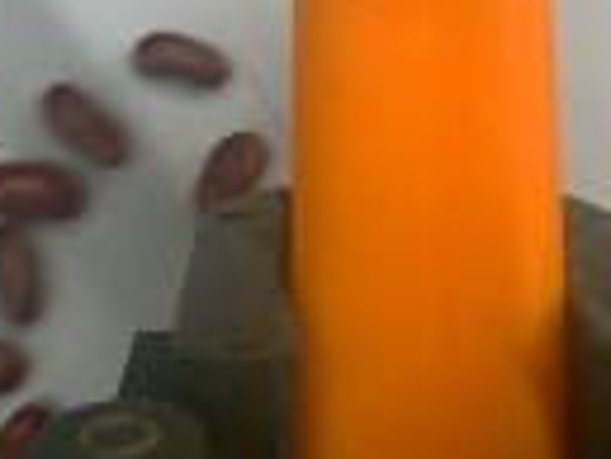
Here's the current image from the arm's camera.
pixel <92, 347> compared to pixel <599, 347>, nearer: pixel <599, 347>
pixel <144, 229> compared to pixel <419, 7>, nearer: pixel <419, 7>
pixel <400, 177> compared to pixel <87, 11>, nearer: pixel <400, 177>
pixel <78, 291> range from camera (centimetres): 15.6
